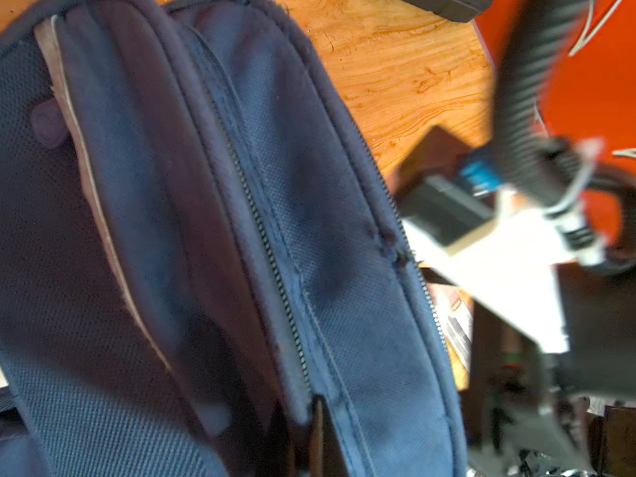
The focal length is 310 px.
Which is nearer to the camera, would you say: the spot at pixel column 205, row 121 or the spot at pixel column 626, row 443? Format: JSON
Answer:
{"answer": "spot at pixel column 205, row 121"}
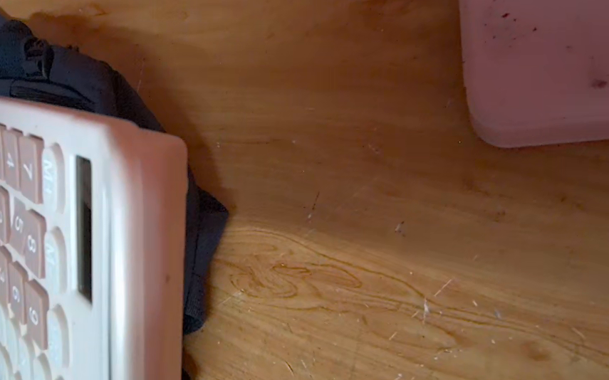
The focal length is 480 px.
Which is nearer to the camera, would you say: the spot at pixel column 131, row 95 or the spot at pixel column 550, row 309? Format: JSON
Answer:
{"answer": "spot at pixel column 550, row 309"}
